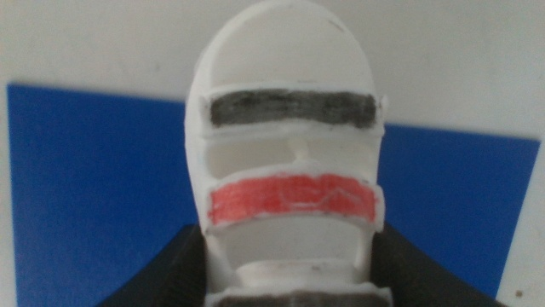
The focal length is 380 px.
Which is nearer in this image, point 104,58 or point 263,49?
point 263,49

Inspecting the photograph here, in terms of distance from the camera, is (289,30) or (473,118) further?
(473,118)

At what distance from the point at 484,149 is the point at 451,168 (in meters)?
0.01

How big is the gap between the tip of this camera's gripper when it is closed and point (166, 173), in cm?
5.8

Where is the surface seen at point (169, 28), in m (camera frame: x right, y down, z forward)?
(-0.038, -0.046, 0.139)

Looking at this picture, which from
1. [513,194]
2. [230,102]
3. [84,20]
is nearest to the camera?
[230,102]

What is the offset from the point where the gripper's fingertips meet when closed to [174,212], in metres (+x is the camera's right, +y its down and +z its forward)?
(-0.044, -0.006, 0.033)

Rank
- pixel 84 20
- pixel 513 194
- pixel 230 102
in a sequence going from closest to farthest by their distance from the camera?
pixel 230 102 < pixel 84 20 < pixel 513 194

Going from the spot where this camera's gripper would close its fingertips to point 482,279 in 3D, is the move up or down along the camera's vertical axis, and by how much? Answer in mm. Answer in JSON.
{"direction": "down", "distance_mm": 26}

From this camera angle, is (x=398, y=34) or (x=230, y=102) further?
(x=398, y=34)

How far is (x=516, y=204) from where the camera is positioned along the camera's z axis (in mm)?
164

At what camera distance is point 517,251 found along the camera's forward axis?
0.17m

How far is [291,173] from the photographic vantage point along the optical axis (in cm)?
8.6

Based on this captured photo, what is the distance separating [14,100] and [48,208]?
0.04 m

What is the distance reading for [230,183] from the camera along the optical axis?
0.09 m

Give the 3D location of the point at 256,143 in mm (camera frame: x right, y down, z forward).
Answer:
(-5, -3, 90)

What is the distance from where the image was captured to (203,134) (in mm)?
90

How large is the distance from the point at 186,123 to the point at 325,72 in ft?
0.23

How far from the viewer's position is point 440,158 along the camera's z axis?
0.516ft

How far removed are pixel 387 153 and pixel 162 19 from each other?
99mm

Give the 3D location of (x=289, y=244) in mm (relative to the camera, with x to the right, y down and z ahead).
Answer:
(3, 20, 87)

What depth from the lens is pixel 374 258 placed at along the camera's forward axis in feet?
0.35

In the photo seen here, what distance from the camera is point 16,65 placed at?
5.40 inches

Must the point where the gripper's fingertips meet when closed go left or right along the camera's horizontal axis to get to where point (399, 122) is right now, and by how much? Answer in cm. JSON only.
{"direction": "right", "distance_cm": 4.5}

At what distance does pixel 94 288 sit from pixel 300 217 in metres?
0.11

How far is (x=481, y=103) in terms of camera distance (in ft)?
0.51

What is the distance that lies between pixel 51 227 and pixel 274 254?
0.11 meters
